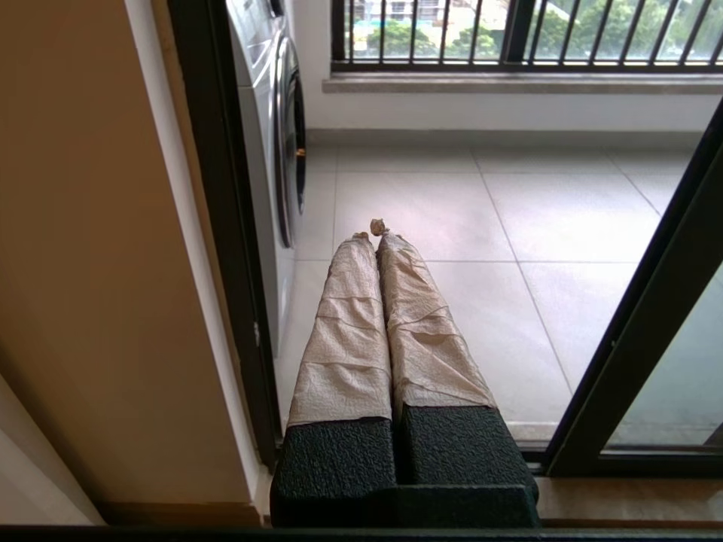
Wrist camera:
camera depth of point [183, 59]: 19.0 inches
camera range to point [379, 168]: 72.0 inches
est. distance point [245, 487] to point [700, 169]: 33.6 inches
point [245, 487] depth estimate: 34.7 inches
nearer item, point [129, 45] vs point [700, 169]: point [129, 45]
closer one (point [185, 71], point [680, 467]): point [185, 71]
